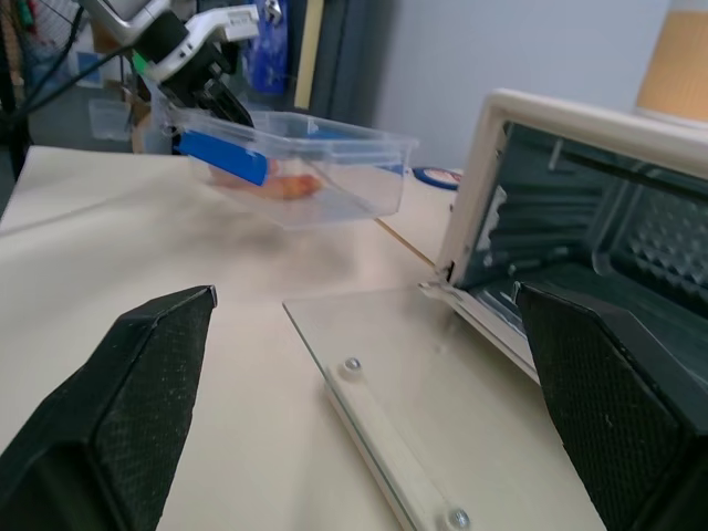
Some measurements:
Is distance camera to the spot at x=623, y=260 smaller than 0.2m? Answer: no
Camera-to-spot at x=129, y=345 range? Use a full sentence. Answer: Seen from the camera, the spot at x=129, y=345 lies at a depth of 0.068m.
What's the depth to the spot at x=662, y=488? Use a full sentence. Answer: From the viewpoint of this photo, the spot at x=662, y=488 is 0.057m away.
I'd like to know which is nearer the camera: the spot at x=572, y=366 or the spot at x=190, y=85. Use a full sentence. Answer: Looking at the spot at x=572, y=366 and the spot at x=190, y=85, the camera sits closer to the spot at x=572, y=366.
